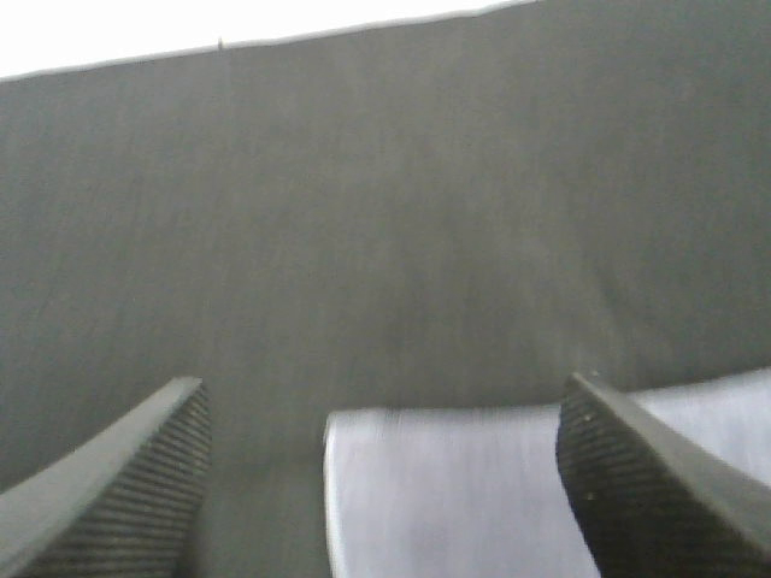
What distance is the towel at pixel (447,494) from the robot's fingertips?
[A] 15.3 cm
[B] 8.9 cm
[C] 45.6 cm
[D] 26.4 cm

[D] 26.4 cm

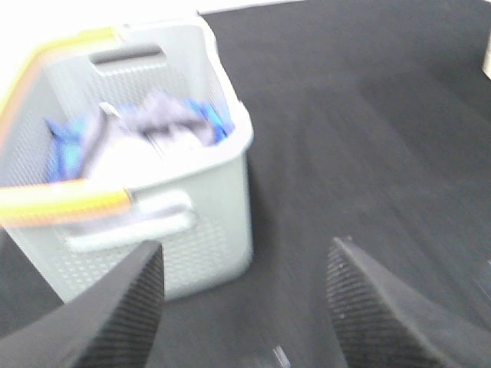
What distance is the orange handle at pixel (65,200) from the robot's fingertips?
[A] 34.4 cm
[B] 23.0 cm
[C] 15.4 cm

[B] 23.0 cm

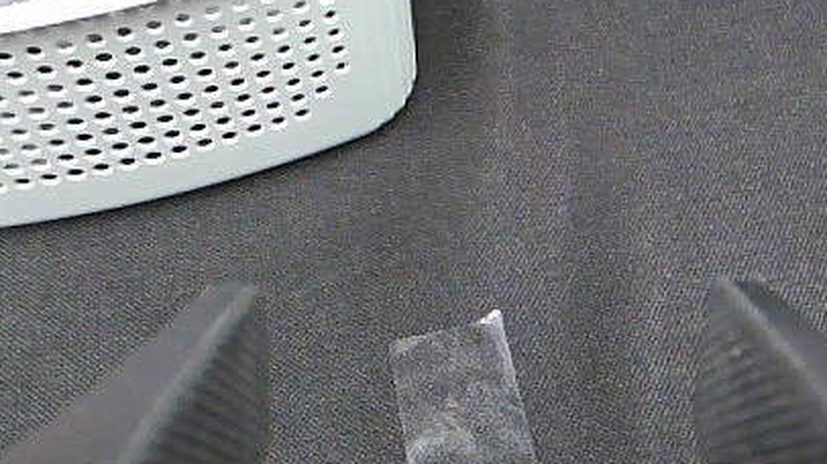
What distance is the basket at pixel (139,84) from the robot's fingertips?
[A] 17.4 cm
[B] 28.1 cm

[B] 28.1 cm

